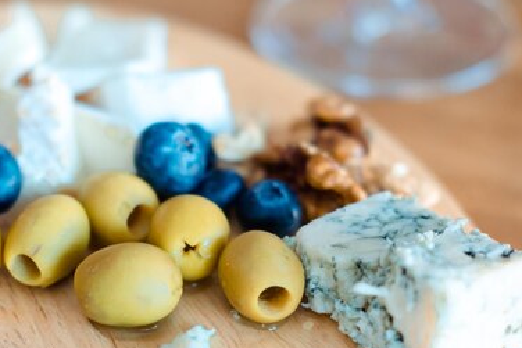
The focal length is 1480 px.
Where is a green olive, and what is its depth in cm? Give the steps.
Pixel: (128, 284)
Edge pixels: (74, 287), (181, 283)
Size in pixels = sqrt((181 - 74)**2 + (287 - 283)**2) = 107 px
True size ~ 2.2 cm
Depth = focal length * true size / size in pixels = 1480 * 2.2 / 107 = 30.4 cm
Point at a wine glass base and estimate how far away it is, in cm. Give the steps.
Pixel: (385, 31)
Edge pixels: (251, 20), (515, 42)
Size in pixels = sqrt((515 - 251)**2 + (42 - 20)**2) = 265 px
True size ~ 7.9 cm
Depth = focal length * true size / size in pixels = 1480 * 7.9 / 265 = 44.1 cm
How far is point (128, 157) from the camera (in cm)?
34.1
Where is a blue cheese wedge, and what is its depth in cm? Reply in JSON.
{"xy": [422, 291], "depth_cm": 28.4}
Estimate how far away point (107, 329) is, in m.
0.308
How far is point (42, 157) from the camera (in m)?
0.336
